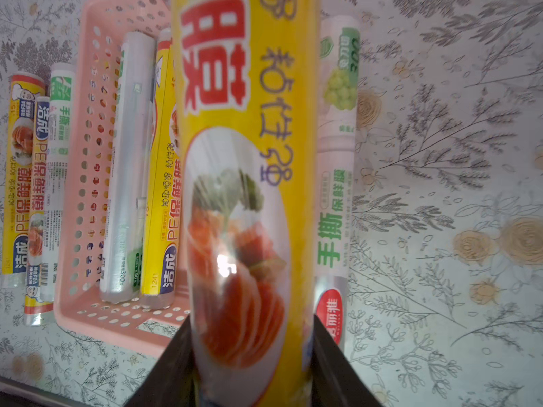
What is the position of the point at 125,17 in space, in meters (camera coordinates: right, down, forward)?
(-0.172, -0.204, 0.249)

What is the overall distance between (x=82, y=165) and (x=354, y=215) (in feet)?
1.017

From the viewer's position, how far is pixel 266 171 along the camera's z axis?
0.220ft

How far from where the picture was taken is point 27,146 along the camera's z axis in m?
0.311

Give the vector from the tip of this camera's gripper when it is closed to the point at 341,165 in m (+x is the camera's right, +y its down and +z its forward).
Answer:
(0.072, -0.082, 0.121)

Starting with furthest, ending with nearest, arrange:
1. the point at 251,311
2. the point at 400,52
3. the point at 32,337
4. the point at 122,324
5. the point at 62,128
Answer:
the point at 32,337 → the point at 62,128 → the point at 400,52 → the point at 122,324 → the point at 251,311

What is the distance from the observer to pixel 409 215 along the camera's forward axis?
246 millimetres

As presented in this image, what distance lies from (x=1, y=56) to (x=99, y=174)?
38.9cm

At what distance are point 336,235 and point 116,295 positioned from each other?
0.254 metres

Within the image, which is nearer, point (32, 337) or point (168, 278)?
point (168, 278)

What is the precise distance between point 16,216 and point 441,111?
0.563m

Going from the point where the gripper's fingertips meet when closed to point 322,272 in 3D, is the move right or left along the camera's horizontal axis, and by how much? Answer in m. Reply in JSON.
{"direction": "right", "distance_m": 0.055}

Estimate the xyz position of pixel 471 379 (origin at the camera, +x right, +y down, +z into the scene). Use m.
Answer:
(0.180, 0.149, 0.231)

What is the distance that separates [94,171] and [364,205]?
31.4cm

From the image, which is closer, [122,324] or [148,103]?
[122,324]

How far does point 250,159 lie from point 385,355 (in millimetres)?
263

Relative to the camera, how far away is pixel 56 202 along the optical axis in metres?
0.279

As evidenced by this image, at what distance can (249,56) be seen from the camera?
0.063m

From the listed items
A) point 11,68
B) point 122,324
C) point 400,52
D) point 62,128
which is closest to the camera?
point 122,324

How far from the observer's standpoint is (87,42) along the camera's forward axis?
23.8cm

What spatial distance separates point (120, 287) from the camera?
253 mm

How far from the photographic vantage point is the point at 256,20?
0.062 m

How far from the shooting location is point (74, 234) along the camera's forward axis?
0.235 m

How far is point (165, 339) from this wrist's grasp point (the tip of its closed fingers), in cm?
16.1

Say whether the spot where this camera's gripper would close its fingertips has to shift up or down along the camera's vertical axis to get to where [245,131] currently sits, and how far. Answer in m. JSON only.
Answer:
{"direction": "up", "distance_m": 0.069}

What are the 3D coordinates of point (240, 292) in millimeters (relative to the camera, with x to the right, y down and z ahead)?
(-10, 25, 69)

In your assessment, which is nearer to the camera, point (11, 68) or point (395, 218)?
point (395, 218)
